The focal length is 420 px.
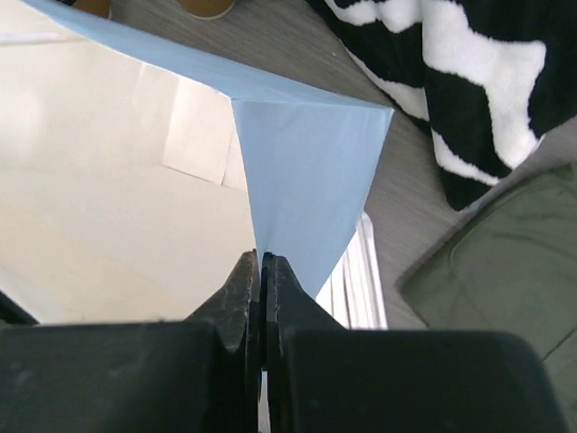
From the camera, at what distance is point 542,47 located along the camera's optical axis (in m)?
0.315

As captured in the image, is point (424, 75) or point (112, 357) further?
point (424, 75)

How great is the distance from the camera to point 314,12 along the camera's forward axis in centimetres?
42.7

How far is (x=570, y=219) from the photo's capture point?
1.338 ft

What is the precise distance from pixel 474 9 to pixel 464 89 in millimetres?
61

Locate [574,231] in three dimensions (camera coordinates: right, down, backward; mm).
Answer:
(276, 15, -408)

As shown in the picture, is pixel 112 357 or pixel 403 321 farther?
pixel 403 321

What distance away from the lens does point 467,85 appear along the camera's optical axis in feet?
1.104

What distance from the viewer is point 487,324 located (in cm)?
40.2

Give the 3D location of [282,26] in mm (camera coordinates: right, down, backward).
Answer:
(-6, -197, -426)

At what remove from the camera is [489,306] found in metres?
0.402

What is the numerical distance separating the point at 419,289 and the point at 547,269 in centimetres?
12.5

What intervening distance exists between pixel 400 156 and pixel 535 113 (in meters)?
0.126

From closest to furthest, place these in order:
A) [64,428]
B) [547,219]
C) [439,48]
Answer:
[64,428], [439,48], [547,219]

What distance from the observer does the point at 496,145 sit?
14.24 inches

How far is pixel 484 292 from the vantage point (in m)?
0.402

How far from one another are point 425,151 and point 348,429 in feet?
1.415

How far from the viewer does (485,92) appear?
343mm

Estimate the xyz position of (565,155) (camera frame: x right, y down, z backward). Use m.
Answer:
(0.285, -0.063, -0.433)

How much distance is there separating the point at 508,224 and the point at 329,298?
190 millimetres

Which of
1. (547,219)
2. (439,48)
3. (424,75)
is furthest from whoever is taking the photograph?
(547,219)

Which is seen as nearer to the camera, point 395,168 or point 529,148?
point 529,148

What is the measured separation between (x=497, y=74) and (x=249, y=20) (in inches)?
9.59
